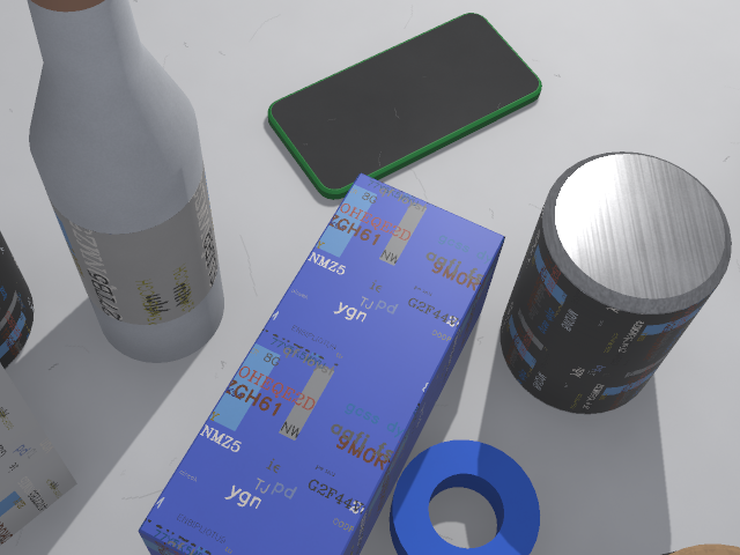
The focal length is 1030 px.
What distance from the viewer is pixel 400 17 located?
1.932 feet

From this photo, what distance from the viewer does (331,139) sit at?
0.534m

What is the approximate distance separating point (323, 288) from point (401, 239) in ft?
0.133

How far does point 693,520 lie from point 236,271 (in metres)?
0.241

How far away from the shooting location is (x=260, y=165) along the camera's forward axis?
0.534m

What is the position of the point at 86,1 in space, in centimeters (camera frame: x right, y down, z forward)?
(-8.2, -8.0, 29.6)

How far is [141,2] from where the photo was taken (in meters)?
0.584

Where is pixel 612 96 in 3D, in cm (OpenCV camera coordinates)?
(13.4, -10.0, 56.9)

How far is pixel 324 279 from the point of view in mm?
421

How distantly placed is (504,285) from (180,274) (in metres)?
0.169

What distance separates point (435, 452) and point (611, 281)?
113 millimetres

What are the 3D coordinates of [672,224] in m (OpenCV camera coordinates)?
(0.117, -0.020, 0.397)

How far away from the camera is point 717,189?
0.542 m

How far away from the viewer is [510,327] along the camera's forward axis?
0.464 meters

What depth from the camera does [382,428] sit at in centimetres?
39.1

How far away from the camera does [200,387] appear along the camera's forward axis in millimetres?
472
